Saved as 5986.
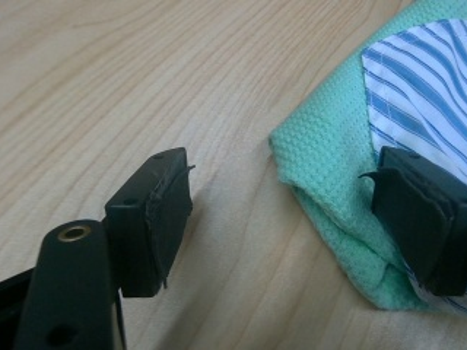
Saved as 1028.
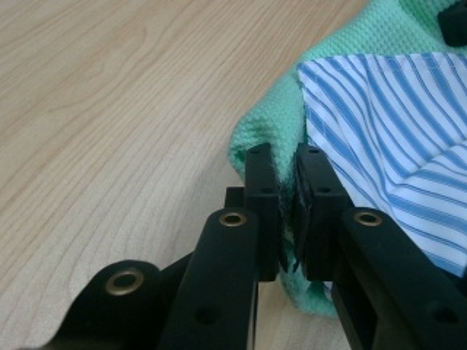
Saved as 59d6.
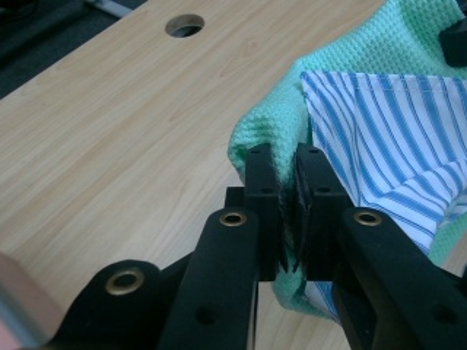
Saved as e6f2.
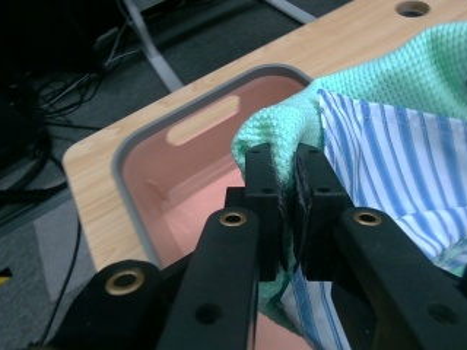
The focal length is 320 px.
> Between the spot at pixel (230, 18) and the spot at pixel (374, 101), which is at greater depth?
the spot at pixel (230, 18)
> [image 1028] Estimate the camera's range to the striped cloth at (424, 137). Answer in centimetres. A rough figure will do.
~13cm
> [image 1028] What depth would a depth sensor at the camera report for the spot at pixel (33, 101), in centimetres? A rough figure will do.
~18cm
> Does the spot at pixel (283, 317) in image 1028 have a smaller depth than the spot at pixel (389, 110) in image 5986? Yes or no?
no
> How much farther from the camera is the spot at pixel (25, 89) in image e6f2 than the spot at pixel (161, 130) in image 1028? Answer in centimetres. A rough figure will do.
150cm
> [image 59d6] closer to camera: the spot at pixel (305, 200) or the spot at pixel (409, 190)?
the spot at pixel (305, 200)
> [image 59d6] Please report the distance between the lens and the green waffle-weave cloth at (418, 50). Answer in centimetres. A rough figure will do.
~14cm
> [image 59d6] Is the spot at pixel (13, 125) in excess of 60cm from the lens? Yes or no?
no
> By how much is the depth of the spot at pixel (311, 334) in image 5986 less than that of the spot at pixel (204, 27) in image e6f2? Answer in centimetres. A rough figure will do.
175cm
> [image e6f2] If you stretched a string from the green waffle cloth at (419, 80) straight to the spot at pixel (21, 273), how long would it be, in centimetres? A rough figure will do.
~132cm
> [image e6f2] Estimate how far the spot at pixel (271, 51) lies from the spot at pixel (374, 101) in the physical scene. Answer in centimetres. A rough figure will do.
~37cm
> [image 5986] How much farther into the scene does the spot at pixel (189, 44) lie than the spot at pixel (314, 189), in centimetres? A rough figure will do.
~6cm
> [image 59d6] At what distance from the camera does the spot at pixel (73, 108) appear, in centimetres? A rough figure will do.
~35cm
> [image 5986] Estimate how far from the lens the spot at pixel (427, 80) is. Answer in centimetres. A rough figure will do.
~10cm
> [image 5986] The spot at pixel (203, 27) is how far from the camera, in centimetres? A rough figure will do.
~15cm
